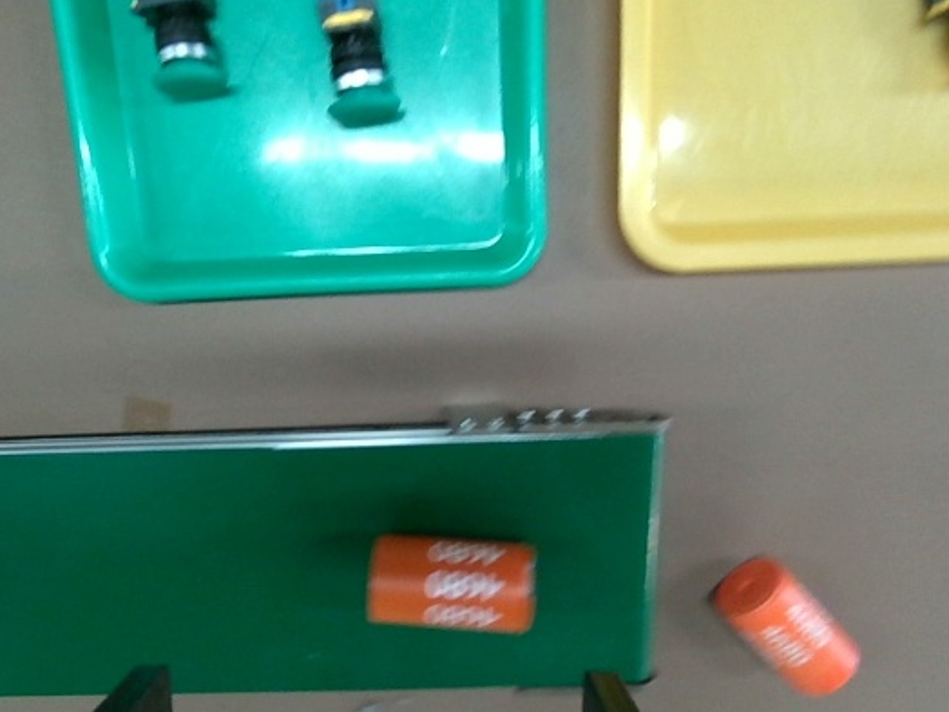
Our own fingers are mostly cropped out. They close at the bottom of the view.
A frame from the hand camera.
End effector frame, image vertical: up or down toward the green tray at (238, 194)?
Answer:
Up.
Please estimate how far the yellow tray at (797, 131) lies ahead of the gripper tips along its pointing axis. Measure in centimetres. A rough figure will do.
Answer:
About 24 centimetres.
What is the depth gap between the gripper fingertips and the green tray at (238, 194), along the approach direction only? Measure in centimetres. A rough figure will do.
Answer:
About 26 centimetres.
Along the gripper frame's vertical axis, how far is the yellow tray at (797, 131) from where the gripper points? Measure in centimetres. A rough figure will do.
Answer:
20 centimetres up.
